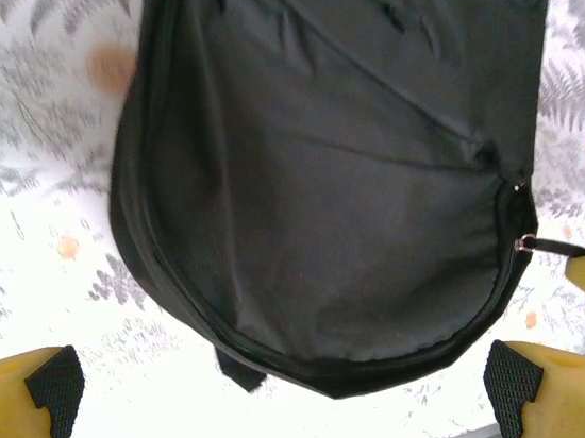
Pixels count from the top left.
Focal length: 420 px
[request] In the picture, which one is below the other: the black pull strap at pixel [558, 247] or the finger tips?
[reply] the finger tips
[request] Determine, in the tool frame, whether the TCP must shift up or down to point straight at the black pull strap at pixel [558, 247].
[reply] down
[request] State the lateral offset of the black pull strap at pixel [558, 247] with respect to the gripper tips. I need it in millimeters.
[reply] right by 211 millimeters
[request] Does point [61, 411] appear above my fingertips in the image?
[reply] no
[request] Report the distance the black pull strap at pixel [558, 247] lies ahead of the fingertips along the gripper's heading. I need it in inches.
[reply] 7.8 inches
